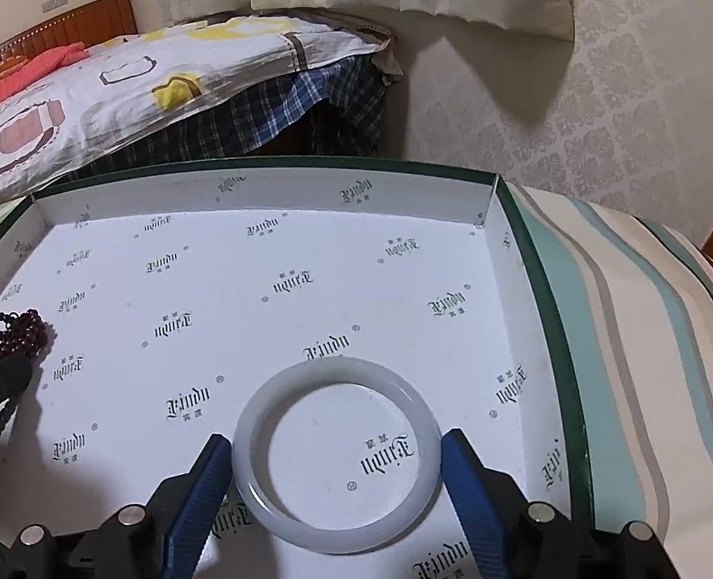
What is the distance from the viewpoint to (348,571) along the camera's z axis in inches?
3.50

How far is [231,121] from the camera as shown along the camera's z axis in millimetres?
603

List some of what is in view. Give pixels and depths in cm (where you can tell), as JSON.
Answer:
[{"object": "beads", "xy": [20, 334], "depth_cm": 13.3}, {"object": "striped cloth", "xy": [711, 386]}, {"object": "white jade bangle", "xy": [337, 465]}, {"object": "box", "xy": [547, 307], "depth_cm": 12.6}]

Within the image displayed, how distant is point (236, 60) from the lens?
540mm

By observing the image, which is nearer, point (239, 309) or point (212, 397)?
point (212, 397)

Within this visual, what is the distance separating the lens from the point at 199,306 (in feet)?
0.53

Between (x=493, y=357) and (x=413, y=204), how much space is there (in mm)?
98

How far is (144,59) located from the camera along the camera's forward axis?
54.9 cm

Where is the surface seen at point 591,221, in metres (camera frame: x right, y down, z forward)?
(0.200, -0.066, 0.269)

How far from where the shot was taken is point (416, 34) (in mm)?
640

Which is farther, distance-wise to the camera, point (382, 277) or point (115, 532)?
point (382, 277)

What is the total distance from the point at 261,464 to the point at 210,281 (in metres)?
0.10

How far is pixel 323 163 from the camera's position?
195mm

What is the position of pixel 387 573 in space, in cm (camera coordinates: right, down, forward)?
(1.1, 8.5, 8.9)

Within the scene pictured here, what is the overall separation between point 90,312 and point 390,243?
16.2 cm

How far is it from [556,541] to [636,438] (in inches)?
4.22

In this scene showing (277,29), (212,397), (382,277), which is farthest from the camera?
(277,29)

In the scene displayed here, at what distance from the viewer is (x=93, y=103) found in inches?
17.90
